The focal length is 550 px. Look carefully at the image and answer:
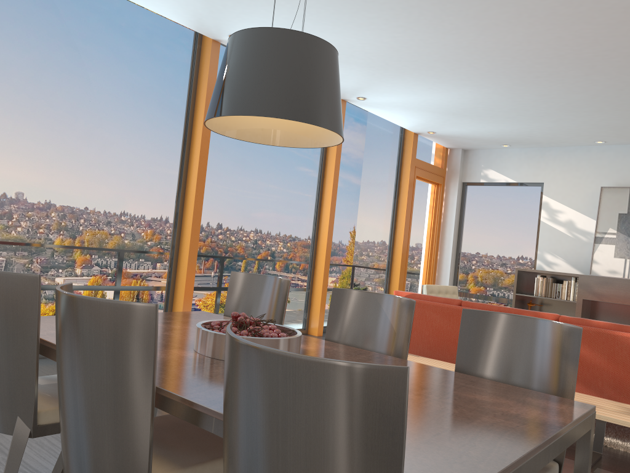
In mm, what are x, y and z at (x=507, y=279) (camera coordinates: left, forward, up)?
(-3211, 9112, -804)

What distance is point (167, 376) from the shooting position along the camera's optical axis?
1.71 meters

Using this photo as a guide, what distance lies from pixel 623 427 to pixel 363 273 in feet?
14.7

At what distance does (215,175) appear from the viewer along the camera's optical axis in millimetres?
5919

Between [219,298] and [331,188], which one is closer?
[219,298]

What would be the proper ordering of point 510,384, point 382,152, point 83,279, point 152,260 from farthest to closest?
point 382,152, point 152,260, point 83,279, point 510,384

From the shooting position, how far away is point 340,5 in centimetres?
446

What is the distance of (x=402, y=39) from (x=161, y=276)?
3.26 m

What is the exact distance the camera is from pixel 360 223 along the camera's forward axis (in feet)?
26.6

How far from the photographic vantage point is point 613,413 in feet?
10.7

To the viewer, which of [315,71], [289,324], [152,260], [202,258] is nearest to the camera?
[315,71]

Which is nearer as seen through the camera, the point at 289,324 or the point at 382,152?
the point at 289,324

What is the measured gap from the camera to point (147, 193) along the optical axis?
5283mm

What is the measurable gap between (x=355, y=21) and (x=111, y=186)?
8.65 ft

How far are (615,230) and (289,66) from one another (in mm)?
7392

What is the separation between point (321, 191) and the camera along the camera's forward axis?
7289 mm

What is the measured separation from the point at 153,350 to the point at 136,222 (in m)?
3.98

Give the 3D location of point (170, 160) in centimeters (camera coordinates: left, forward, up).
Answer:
(145, 546, 71)

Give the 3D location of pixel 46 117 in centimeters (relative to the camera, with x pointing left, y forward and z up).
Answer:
(222, 451, 94)

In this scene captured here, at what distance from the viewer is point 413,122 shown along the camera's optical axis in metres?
8.12

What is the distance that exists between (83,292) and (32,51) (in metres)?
2.05

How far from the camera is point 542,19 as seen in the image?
4339mm

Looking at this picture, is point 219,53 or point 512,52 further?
point 219,53
